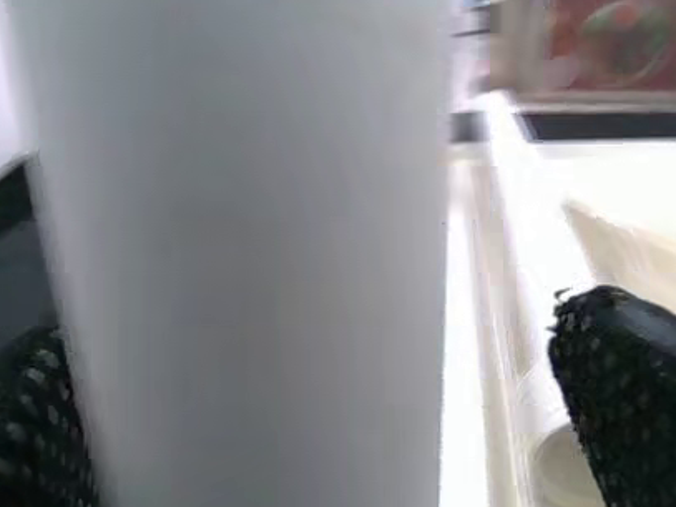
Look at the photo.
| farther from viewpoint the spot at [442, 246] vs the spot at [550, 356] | the spot at [550, 356] |
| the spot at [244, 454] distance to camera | 58 millimetres |
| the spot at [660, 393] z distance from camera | 73 millimetres |
